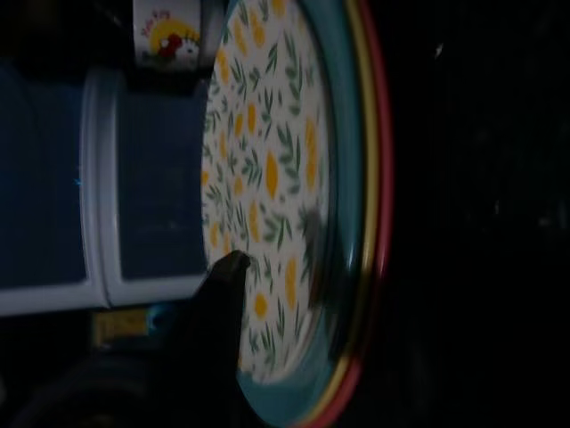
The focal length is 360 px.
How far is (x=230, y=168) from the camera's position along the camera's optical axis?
223mm

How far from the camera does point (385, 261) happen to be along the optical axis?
0.097 metres

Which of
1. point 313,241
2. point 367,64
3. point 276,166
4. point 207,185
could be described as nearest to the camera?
point 367,64

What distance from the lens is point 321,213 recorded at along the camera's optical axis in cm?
12.0

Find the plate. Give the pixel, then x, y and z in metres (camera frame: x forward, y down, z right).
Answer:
(275, 179), at (0.164, -0.014, -0.007)

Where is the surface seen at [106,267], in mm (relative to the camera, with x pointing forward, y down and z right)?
(296, 47, -154)

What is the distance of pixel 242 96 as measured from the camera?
203mm

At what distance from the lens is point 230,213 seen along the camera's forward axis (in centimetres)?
22.5

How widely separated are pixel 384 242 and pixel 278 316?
8.0cm

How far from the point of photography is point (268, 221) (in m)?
0.173

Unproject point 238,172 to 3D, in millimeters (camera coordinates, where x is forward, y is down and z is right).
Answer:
(211, -22, -31)

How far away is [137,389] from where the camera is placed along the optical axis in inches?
2.41

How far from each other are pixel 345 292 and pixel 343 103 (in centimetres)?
5.4

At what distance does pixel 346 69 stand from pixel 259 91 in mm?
89

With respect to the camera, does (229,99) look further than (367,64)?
Yes

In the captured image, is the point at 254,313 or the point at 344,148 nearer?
the point at 344,148

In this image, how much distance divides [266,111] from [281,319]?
9.7 centimetres

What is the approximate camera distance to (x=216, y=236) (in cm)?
24.9
